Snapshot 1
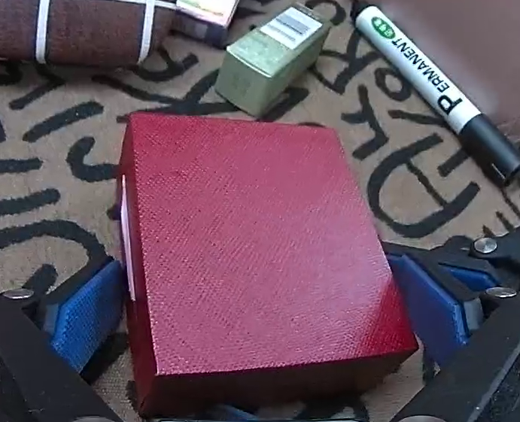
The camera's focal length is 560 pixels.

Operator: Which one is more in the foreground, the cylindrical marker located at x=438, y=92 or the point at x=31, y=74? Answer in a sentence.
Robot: The nearer to the camera, of the cylindrical marker located at x=438, y=92 and the point at x=31, y=74, is the point at x=31, y=74.
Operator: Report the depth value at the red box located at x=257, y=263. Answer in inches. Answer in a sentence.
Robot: Looking through the camera, the red box located at x=257, y=263 is about 5.4 inches away.
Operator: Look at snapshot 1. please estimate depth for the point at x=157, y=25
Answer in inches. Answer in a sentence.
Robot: Seen from the camera, the point at x=157, y=25 lies at a depth of 8.0 inches.
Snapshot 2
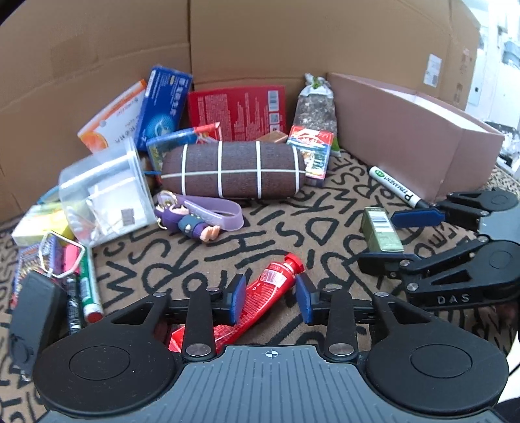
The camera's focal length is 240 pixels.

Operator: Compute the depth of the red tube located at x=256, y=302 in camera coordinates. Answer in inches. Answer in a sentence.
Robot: The distance from the camera to the red tube located at x=256, y=302 is 5.8 inches.
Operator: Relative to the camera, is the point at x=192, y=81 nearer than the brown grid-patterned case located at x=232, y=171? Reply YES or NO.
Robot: NO.
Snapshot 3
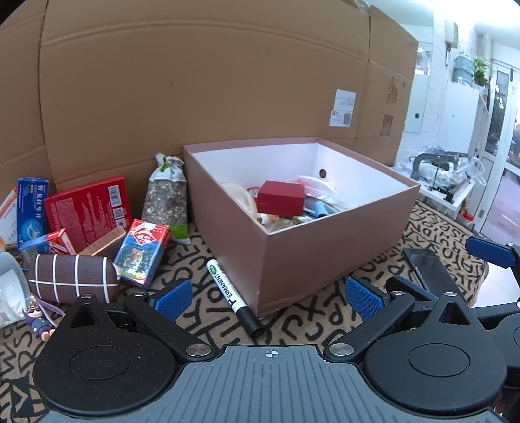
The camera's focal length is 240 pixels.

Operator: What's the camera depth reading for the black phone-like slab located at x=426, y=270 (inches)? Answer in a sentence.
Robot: The distance from the camera to the black phone-like slab located at x=426, y=270 is 13.0 inches.
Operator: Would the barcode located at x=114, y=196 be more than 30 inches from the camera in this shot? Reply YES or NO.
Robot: NO.
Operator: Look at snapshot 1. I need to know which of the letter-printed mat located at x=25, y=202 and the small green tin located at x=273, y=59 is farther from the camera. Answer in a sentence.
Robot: Comparing the small green tin located at x=273, y=59 and the letter-printed mat located at x=25, y=202, the more distant object is the small green tin.
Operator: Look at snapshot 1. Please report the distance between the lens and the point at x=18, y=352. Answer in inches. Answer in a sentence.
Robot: Along the camera's viewing axis, the point at x=18, y=352 is 3.3 inches out.
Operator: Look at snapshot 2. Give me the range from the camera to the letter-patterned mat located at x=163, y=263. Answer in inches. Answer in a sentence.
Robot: The z-distance from the camera to the letter-patterned mat located at x=163, y=263 is 7.9 inches.
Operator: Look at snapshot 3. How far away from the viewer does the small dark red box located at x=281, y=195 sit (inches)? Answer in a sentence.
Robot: The camera sees the small dark red box located at x=281, y=195 at a depth of 14.0 inches.
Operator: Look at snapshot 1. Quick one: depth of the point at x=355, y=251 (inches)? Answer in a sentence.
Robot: The point at x=355, y=251 sits 5.8 inches from the camera.
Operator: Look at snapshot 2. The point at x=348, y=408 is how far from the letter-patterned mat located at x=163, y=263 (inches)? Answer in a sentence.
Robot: As the crow flies, the letter-patterned mat located at x=163, y=263 to the point at x=348, y=408 is 7.7 inches.
